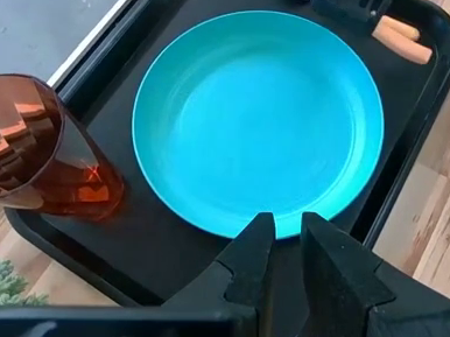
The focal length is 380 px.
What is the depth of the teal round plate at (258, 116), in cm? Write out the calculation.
True span ≈ 25.1 cm
Edges: (133, 121), (382, 127)
Span in pixels = √((382 − 133)² + (127 − 121)²) = 249 px
Distance = focal length × true span / span in pixels = 380 × 25.1 / 249 = 38.3 cm
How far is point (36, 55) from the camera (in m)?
1.489
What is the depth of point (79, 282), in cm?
36.1
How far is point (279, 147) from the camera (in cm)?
40.2
